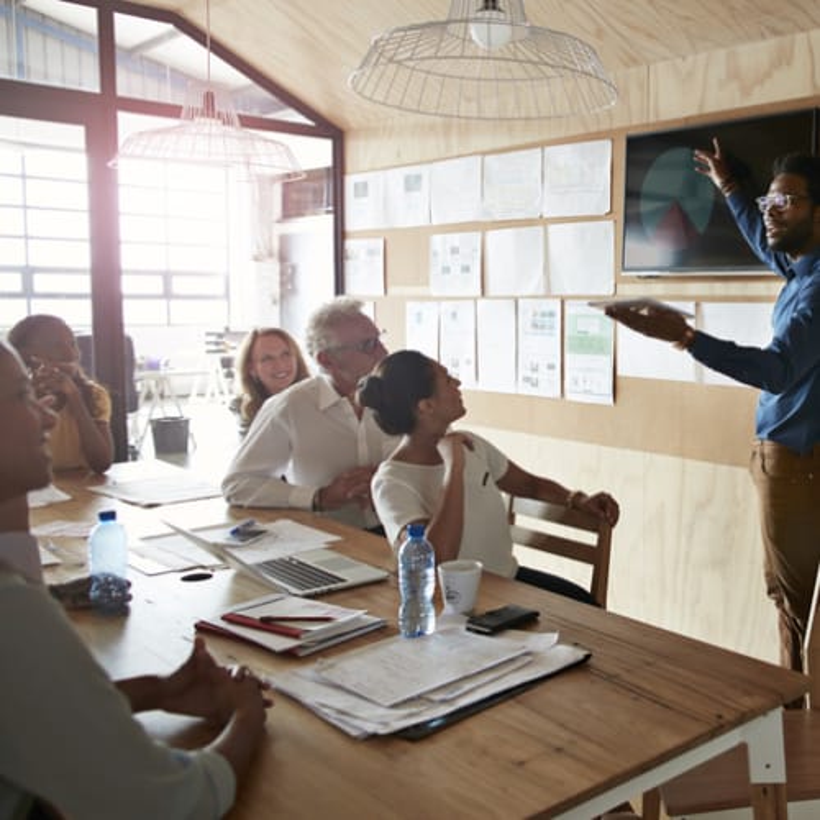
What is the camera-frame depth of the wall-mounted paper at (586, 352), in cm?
330.9
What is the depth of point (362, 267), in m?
4.301
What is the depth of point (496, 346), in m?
3.678
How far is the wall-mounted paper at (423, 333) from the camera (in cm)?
400.8
